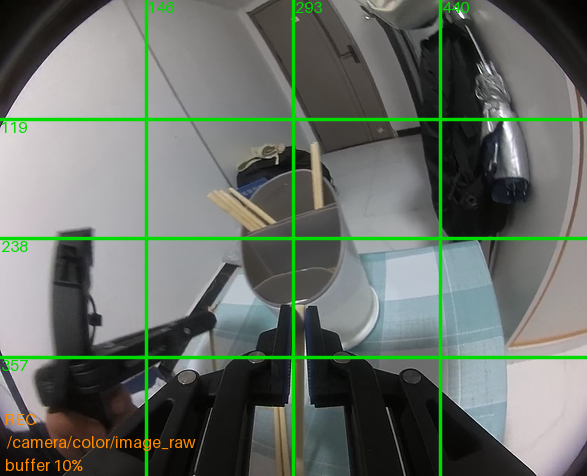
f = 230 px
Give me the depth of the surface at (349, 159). 1962 mm
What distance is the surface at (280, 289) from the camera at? 206 mm
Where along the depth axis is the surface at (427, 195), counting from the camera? 1064 mm
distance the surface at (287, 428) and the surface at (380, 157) 1964 mm
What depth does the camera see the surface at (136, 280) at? 830 mm
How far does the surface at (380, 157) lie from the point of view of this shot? 1719 mm
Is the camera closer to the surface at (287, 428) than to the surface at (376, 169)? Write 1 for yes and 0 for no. 1
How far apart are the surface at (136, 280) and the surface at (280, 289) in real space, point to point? 954 mm
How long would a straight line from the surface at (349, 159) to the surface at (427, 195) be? 1088 mm
